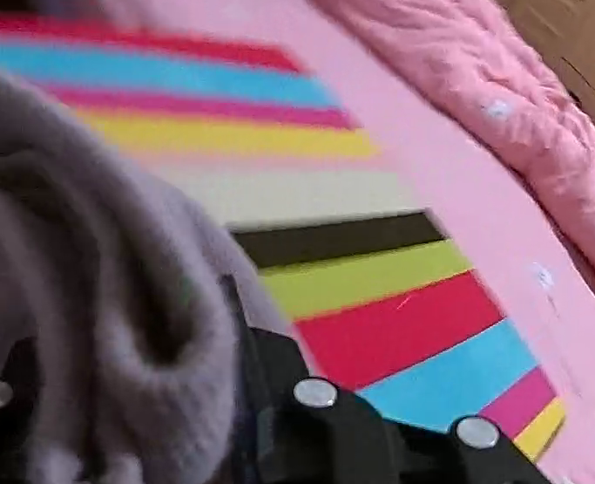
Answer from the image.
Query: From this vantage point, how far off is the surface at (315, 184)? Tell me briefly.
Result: Roughly 51.9cm from the viewpoint.
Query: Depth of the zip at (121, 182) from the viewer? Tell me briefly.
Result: This photo doesn't show any zip.
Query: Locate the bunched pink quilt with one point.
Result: (466, 41)
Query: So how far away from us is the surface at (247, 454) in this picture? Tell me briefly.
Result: Approximately 7.8cm.
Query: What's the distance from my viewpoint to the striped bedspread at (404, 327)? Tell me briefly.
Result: The camera is 45.0cm from the striped bedspread at (404, 327).
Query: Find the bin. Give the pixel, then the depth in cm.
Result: The camera can't see the bin from here.
